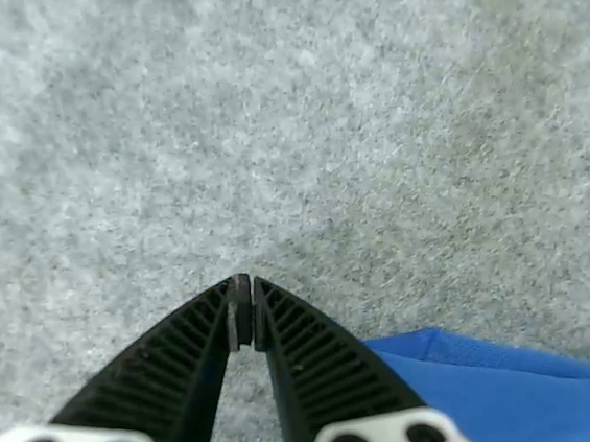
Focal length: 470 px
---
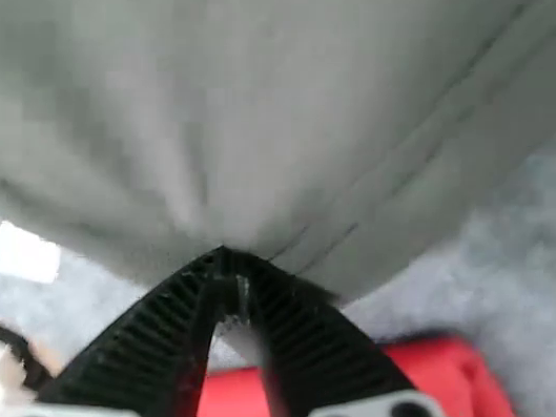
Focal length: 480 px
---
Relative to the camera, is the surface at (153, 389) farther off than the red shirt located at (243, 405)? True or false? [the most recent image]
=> False.
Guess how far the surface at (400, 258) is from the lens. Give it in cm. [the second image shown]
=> 12.4
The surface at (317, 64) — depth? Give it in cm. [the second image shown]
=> 10.7
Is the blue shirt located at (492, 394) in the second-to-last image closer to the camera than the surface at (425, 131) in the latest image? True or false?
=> False.
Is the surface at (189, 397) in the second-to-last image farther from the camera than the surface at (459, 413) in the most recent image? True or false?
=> False.
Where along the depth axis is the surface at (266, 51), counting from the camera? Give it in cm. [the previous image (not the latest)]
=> 13.1
